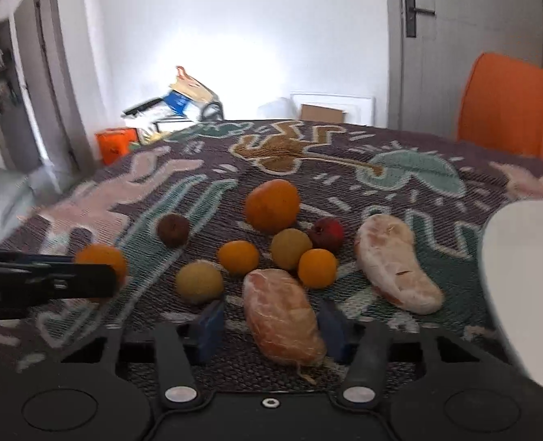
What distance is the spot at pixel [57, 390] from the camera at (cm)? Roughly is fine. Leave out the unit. 5
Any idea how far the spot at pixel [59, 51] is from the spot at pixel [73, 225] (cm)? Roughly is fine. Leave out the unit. 263
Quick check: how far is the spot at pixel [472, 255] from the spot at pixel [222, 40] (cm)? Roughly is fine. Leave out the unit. 183
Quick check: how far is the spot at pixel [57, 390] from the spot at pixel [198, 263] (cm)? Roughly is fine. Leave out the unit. 13
